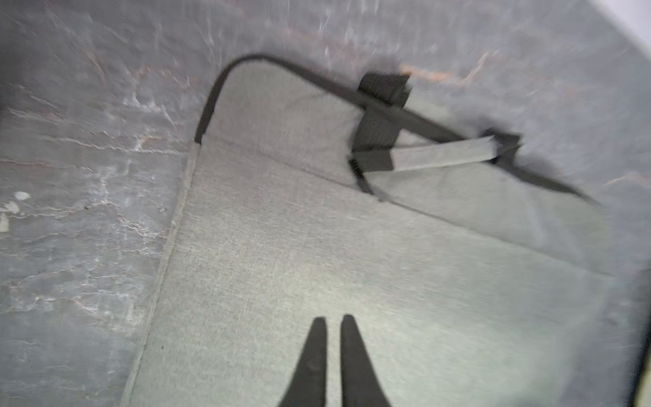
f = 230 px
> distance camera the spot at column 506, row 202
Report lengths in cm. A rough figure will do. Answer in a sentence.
The camera sees the spot at column 506, row 202 at a depth of 22 cm.
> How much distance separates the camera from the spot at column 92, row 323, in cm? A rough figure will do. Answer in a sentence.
The z-distance from the camera to the spot at column 92, row 323 is 17 cm.
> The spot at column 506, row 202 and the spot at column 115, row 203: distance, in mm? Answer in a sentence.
Measured point to point, the spot at column 506, row 202 and the spot at column 115, row 203 are 337 mm apart.
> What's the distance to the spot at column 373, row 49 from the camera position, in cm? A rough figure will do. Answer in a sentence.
Measured from the camera, the spot at column 373, row 49 is 22 cm away.
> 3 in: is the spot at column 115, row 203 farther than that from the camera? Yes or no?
yes
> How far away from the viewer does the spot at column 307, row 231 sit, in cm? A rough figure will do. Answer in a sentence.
From the viewpoint of this photo, the spot at column 307, row 231 is 17 cm away.
